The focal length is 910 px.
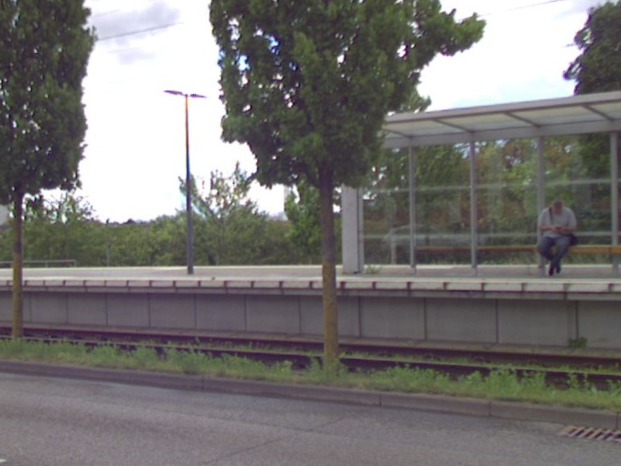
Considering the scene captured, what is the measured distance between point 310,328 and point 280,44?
8031mm

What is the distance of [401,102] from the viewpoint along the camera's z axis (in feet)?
34.0

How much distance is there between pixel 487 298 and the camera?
15.4 m

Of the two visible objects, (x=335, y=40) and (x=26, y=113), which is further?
(x=26, y=113)

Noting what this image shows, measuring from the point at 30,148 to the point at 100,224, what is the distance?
97.1 ft

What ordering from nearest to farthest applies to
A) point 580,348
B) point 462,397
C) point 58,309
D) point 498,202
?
point 462,397, point 580,348, point 58,309, point 498,202

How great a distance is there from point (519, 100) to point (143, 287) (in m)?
7.83

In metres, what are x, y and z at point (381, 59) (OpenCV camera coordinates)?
(0.70, -1.75, 9.78)

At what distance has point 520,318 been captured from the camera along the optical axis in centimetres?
1530

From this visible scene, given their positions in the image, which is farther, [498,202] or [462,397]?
[498,202]

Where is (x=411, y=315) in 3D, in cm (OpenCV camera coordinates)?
(165, 136, 1613)

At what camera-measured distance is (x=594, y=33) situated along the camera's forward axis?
128 ft

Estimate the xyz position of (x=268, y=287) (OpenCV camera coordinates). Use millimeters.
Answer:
(-788, 956, 16630)

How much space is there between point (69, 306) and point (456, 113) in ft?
31.3

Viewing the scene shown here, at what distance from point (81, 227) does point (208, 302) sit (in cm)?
2340

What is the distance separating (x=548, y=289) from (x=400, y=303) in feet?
8.88

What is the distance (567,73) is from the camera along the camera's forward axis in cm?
3889

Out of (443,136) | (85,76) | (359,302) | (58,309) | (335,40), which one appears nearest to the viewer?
(335,40)

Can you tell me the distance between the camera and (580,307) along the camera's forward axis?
14846 mm

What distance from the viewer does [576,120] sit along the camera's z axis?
55.8ft

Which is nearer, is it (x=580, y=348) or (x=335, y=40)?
(x=335, y=40)

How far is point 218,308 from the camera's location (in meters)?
18.0

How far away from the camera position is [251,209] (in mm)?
36749
